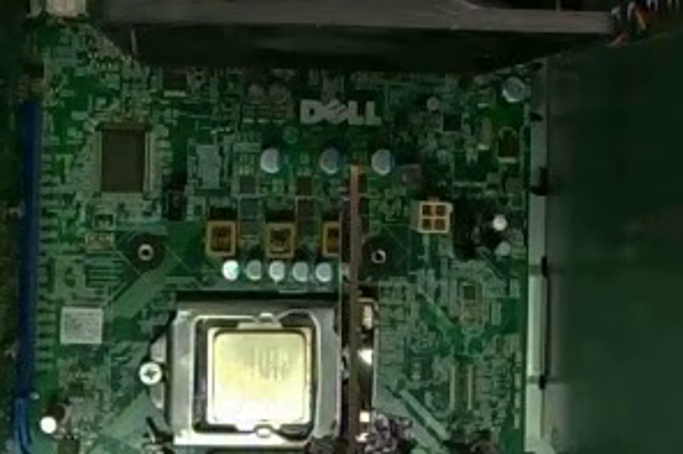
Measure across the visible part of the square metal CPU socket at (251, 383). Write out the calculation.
True size ≈ 4.6 cm
Endpoints: (251, 300), (251, 445)
Apparent size = 445 - 300 = 145 px
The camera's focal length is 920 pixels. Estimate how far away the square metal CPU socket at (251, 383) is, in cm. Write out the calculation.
Depth = focal length * true size / apparent size = 920 * 4.6 / 145 = 29.2 cm
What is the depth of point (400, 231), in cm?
29.9
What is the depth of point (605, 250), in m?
0.260
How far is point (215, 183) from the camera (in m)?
0.296
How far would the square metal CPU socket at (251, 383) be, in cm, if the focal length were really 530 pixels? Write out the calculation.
Depth = focal length * true size / apparent size = 530 * 4.6 / 145 = 16.8 cm
